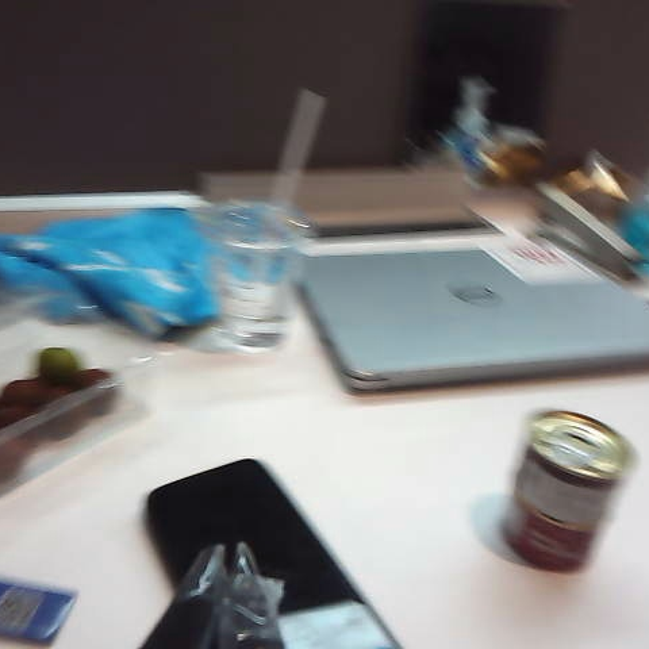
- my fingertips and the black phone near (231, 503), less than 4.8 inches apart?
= No
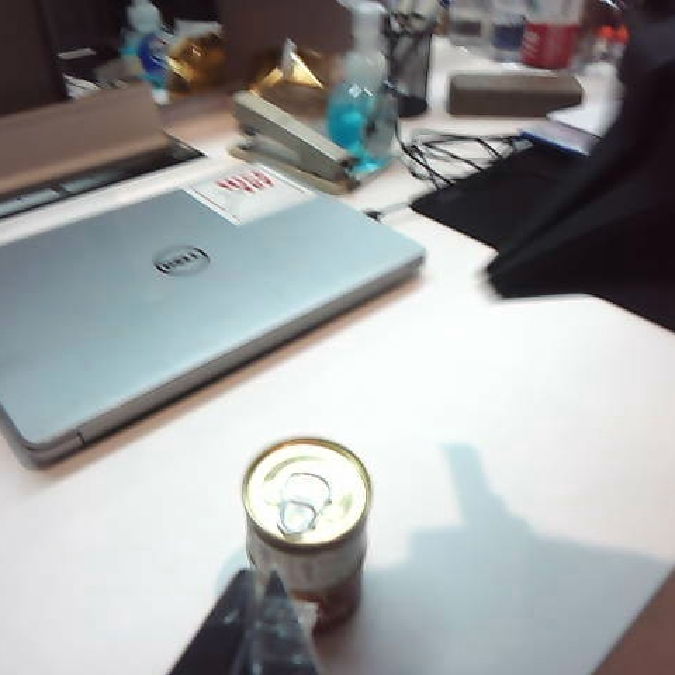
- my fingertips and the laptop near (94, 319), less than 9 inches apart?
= No
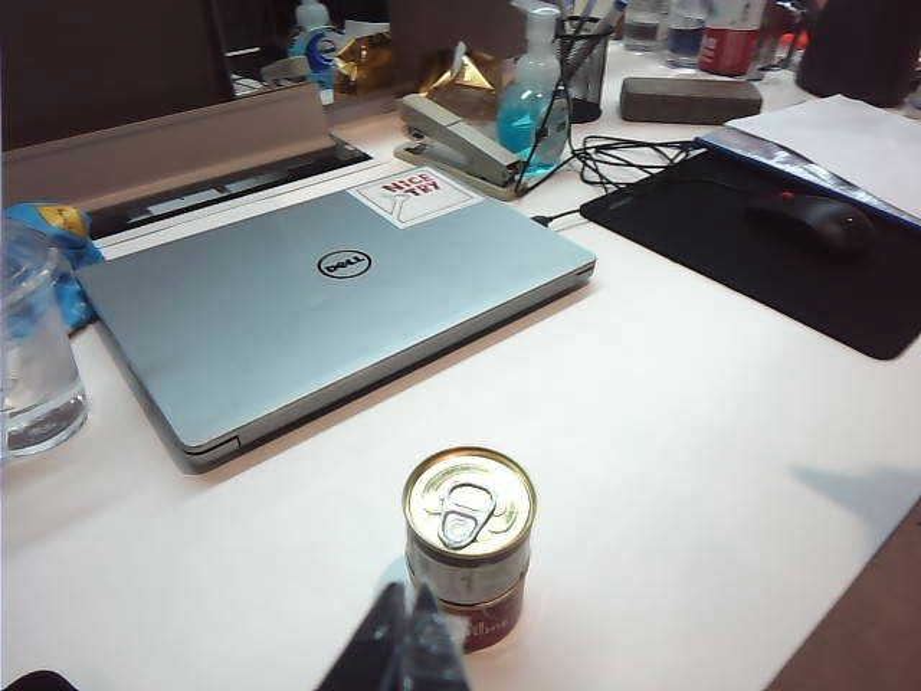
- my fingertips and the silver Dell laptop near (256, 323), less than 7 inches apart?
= No
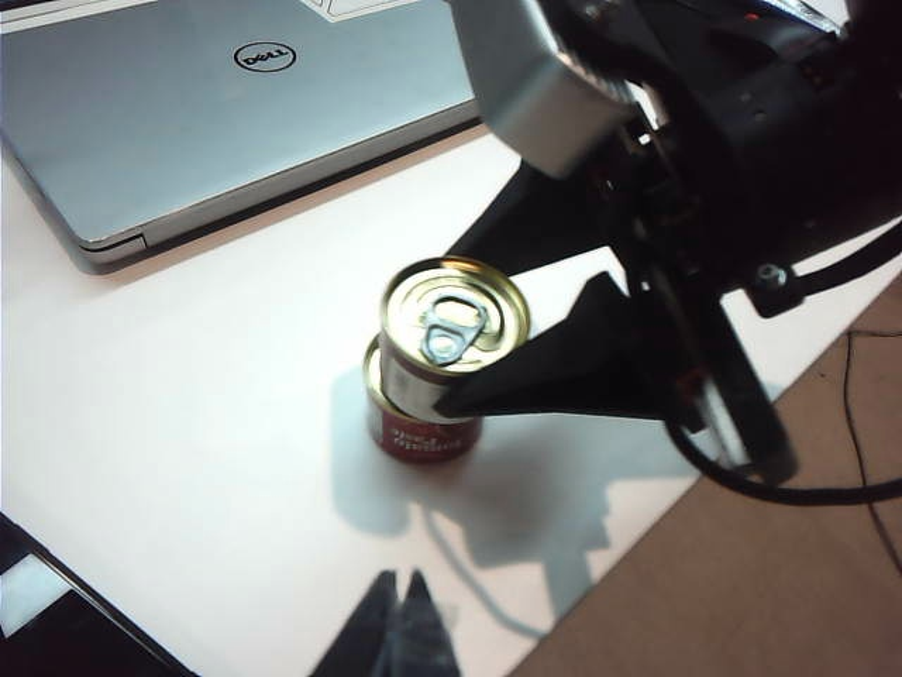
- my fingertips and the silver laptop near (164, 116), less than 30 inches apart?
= Yes
